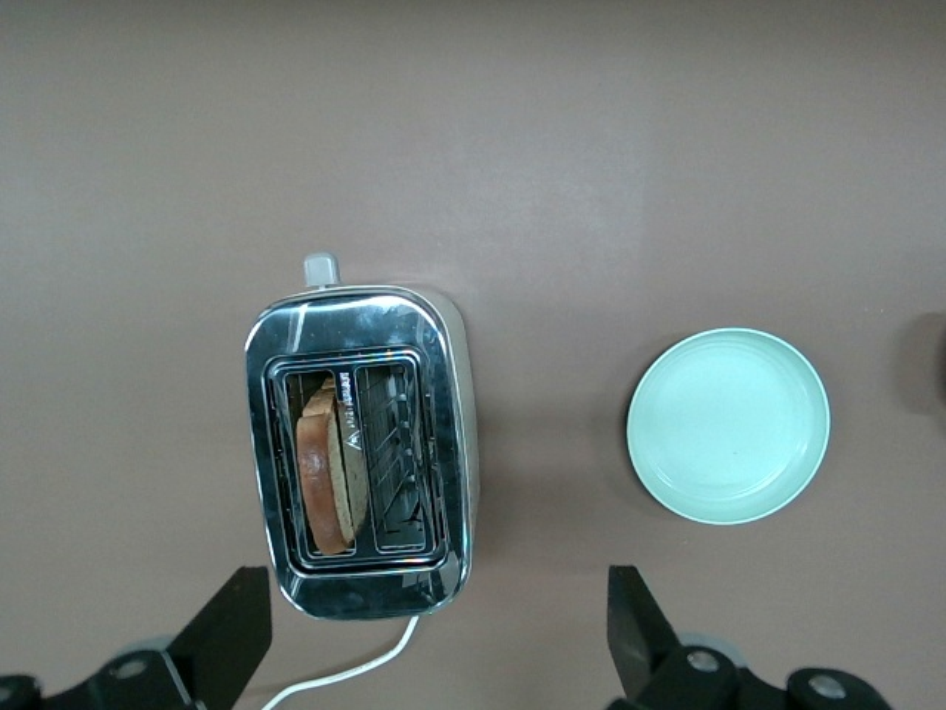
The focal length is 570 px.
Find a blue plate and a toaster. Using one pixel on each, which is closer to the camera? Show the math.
Blue plate: pixel (730, 414), depth ≈ 57.7 cm
Toaster: pixel (359, 383), depth ≈ 41.2 cm
Compare the depths: 41.2 < 57.7
Answer: toaster
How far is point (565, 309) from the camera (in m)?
0.577
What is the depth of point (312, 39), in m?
0.554
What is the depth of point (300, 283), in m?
0.586
